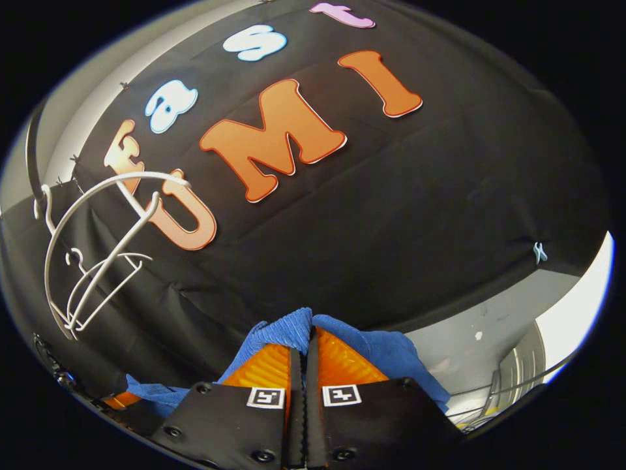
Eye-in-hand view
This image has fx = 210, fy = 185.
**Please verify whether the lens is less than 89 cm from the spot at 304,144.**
Yes

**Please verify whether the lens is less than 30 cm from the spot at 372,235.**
No

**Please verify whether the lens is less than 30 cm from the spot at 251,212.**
No

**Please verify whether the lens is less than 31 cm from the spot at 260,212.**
No

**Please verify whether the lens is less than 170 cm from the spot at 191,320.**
Yes

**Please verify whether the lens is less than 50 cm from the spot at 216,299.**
No

